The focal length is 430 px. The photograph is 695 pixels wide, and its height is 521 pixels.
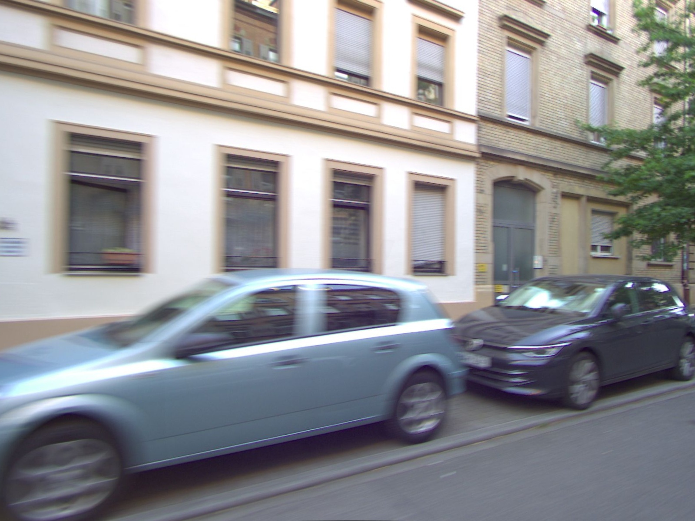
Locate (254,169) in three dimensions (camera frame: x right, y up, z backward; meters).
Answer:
(-1.75, 1.64, -8.13)

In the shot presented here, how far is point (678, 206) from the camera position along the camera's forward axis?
390 inches

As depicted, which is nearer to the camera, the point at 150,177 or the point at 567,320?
the point at 567,320

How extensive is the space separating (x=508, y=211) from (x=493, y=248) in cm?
247

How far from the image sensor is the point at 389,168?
946 cm

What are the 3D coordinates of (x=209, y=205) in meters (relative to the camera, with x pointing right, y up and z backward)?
(-2.42, 0.93, -7.56)

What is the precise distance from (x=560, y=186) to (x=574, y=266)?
2.46 metres

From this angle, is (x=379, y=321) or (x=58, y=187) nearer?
(x=379, y=321)

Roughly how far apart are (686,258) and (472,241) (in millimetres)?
11178

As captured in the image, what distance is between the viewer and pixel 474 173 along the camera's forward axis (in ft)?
35.2

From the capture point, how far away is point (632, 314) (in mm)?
5363

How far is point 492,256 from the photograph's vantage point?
11.5 m

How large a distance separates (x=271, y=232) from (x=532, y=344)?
5.51 m

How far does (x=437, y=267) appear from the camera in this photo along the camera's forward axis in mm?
10371

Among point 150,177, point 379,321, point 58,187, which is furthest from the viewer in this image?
point 150,177

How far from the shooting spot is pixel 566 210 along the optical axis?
12.9m

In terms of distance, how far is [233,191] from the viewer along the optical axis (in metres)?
7.99

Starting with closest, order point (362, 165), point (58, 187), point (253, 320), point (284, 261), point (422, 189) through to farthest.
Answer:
point (253, 320), point (58, 187), point (284, 261), point (362, 165), point (422, 189)

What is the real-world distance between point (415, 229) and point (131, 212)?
595cm

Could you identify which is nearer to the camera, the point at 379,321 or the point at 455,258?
the point at 379,321

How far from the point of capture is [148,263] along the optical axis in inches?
279

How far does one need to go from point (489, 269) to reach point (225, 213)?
21.9ft

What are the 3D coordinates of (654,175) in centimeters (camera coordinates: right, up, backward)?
(744, 198, -1025)
